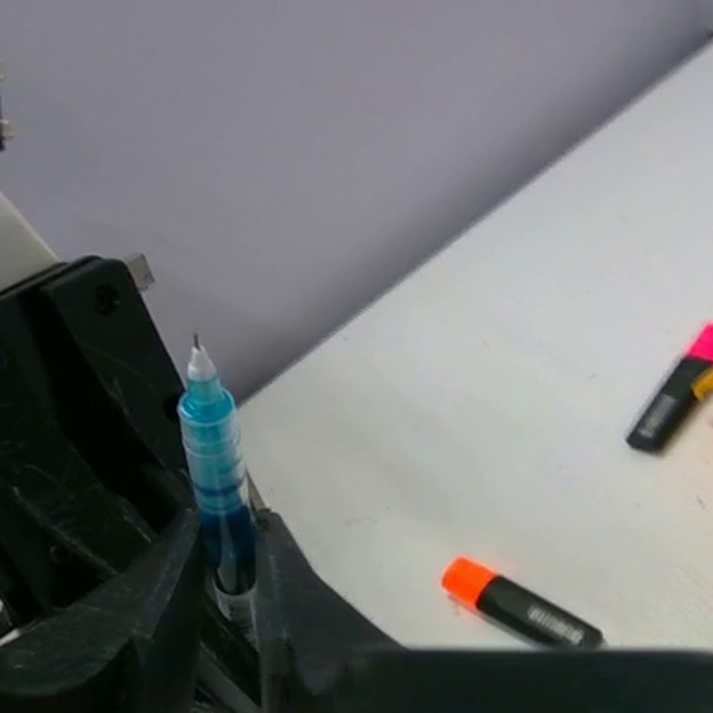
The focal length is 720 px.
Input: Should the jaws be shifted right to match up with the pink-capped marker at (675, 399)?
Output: Yes
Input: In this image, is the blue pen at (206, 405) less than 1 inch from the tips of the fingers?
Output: No
